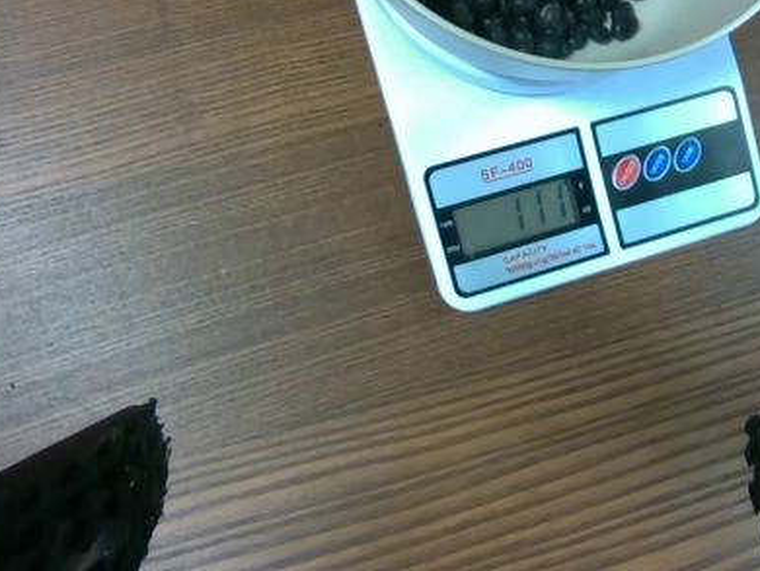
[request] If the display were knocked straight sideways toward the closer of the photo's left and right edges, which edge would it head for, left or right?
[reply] right
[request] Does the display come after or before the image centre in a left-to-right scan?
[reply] after
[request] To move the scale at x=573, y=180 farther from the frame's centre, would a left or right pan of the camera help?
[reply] left
